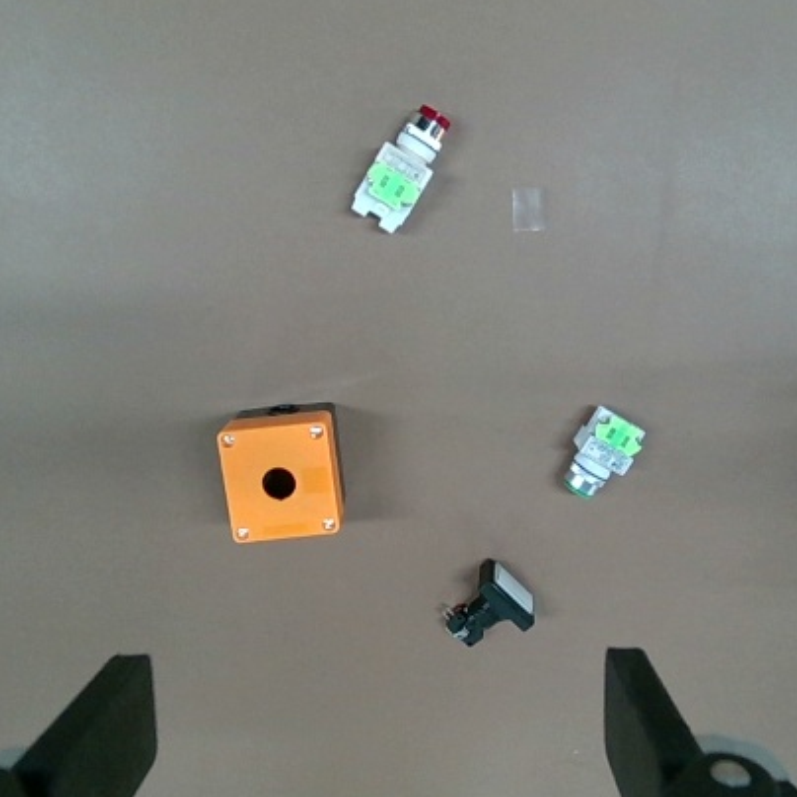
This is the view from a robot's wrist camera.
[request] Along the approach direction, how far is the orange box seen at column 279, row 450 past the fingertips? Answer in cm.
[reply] 33.2 centimetres
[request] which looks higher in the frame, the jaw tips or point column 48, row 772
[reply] The jaw tips
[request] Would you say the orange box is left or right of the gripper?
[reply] Left
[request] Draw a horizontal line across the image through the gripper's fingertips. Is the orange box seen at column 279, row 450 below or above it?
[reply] Above
